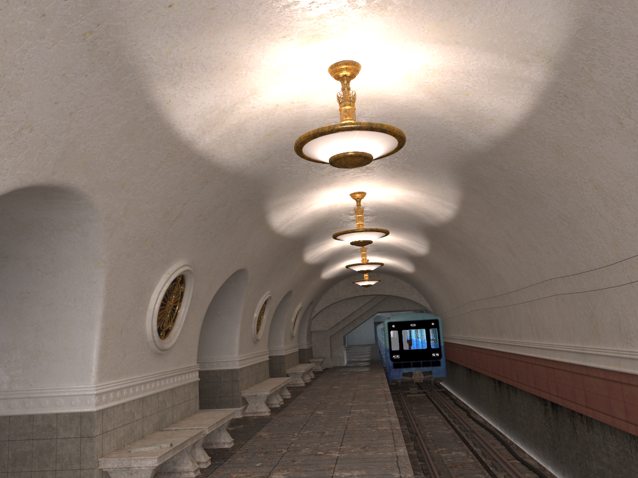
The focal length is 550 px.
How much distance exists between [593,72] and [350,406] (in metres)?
9.27

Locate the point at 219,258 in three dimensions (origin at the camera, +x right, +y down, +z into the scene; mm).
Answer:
(-1549, 304, 8559)

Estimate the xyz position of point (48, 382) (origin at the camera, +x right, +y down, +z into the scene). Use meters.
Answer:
(-2.73, 1.45, 5.58)

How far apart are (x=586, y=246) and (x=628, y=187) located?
1.58m

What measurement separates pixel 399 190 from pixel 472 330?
739cm

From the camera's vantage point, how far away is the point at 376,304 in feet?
84.1

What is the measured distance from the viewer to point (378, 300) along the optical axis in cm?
2537

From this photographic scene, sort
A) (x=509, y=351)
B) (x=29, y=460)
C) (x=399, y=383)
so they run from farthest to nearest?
(x=399, y=383), (x=509, y=351), (x=29, y=460)

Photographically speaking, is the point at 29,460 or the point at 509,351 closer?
the point at 29,460

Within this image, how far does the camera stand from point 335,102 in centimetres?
584

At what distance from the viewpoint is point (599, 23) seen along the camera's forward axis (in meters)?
3.59

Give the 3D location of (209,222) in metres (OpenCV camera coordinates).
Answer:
(-1.45, -0.22, 7.31)

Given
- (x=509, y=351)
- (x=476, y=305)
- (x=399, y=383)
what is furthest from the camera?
(x=399, y=383)

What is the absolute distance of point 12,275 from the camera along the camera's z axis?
5469 millimetres

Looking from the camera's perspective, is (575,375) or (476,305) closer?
(575,375)

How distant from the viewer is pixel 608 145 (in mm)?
4695

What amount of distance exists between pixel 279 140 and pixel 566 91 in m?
3.19

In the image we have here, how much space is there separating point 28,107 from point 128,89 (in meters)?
0.78

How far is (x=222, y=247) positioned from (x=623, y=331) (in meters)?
5.44

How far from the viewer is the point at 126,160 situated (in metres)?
4.77

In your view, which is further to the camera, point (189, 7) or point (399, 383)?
point (399, 383)

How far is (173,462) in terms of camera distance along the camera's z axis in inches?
262

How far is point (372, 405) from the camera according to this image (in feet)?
38.9
